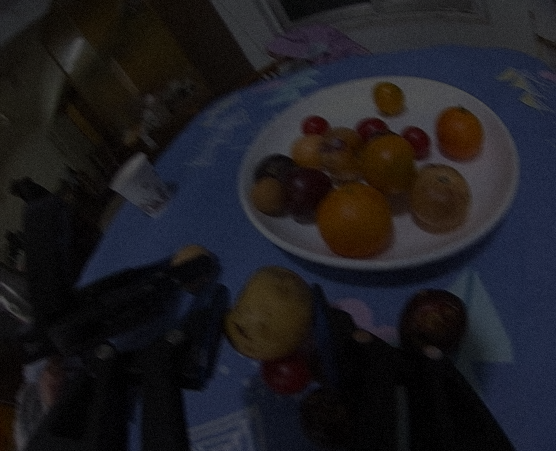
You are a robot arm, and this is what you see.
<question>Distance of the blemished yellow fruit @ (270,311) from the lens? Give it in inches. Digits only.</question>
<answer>4</answer>
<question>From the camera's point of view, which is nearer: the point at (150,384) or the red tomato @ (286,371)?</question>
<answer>point at (150,384)</answer>
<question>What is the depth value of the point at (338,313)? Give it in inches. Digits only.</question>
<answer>4</answer>
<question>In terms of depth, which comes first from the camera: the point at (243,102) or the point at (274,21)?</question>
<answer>point at (243,102)</answer>
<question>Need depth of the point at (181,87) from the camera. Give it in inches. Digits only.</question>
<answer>48</answer>
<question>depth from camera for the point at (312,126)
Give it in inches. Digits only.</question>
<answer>10</answer>
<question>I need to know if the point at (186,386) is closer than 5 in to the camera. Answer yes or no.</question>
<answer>Yes</answer>
